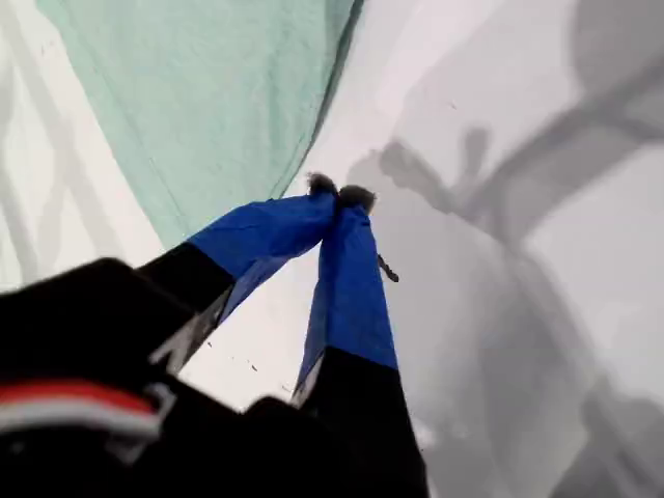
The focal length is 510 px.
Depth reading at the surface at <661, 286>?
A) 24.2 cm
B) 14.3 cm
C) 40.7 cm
B)
